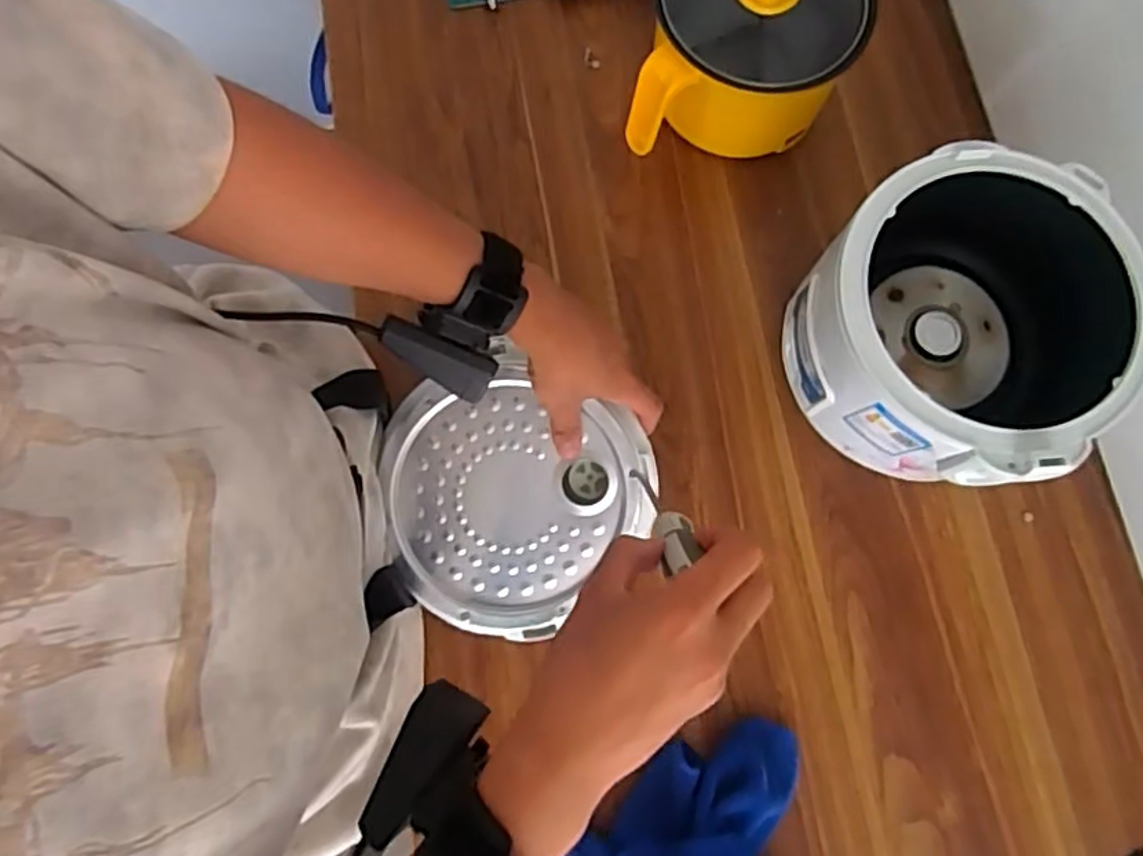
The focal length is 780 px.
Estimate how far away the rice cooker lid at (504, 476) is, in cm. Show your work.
Endpoints: (506, 340), (506, 641)
Physical size ≈ 21.5 cm
Size in the image = 641 - 340 = 301 px
Distance from the camera = focal length · physical size / size in the image = 780 · 21.5 / 301 = 55.7 cm
